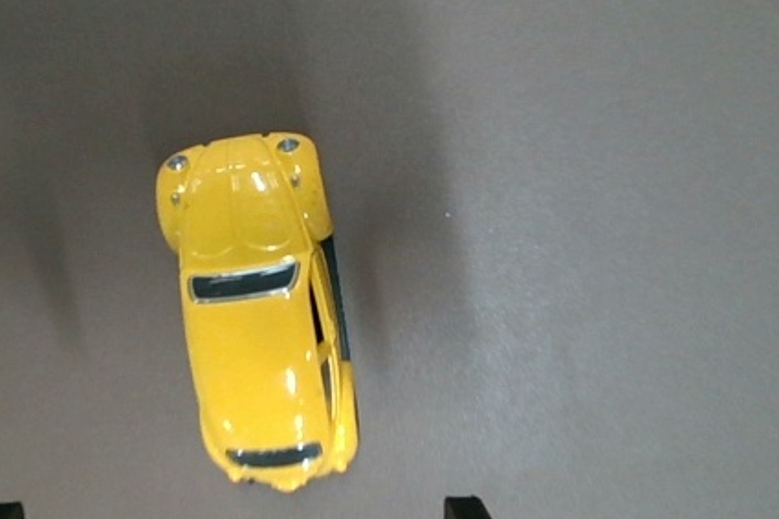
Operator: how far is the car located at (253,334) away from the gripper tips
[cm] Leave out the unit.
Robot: 4.2
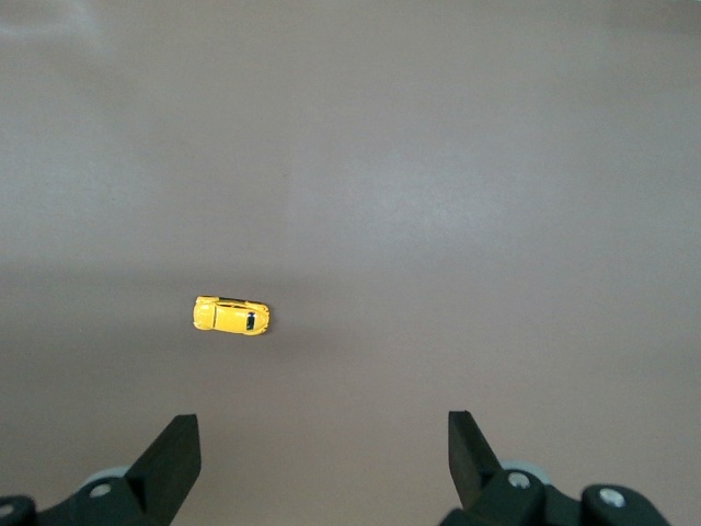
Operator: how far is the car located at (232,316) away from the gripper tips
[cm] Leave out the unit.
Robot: 43.6
